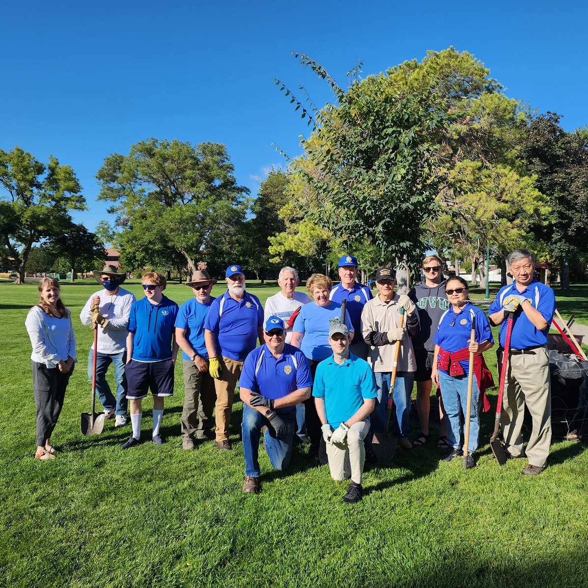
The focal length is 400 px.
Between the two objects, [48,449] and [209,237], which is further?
[209,237]

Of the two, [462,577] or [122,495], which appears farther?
[122,495]

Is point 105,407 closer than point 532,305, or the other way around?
point 532,305

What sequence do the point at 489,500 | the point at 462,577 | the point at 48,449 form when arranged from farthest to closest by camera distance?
the point at 48,449 > the point at 489,500 > the point at 462,577

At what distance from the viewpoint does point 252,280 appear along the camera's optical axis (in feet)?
237

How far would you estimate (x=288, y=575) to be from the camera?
2.83 m

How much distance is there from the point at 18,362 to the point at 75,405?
4153 millimetres

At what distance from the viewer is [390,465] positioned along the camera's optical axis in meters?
4.40

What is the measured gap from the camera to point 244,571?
2885 millimetres

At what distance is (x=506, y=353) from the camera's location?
171 inches

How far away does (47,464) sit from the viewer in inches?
176

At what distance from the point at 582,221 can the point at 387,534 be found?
24.4 meters

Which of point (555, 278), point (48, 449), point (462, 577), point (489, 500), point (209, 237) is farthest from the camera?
point (555, 278)

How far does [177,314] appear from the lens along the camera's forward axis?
515 cm

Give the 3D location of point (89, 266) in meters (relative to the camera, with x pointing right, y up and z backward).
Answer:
(-36.88, 5.04, -72.25)

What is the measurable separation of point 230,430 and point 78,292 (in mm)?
35741

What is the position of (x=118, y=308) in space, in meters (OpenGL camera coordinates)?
(-2.51, -0.20, -5.72)

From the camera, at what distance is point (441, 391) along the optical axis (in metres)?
4.60

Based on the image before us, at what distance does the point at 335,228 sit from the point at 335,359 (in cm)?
274

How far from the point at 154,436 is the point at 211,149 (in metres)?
51.3

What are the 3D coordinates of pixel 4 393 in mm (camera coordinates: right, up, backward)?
(-5182, -1777, -7188)

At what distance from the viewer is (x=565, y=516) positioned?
3.45m

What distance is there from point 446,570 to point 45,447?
4363 millimetres
